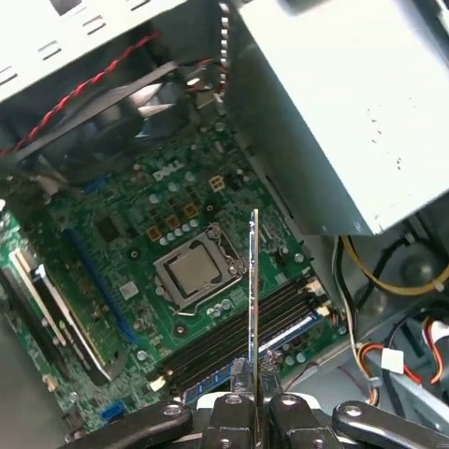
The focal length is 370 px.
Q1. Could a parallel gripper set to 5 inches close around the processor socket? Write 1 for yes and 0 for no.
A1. 1

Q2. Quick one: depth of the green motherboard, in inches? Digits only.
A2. 12.4

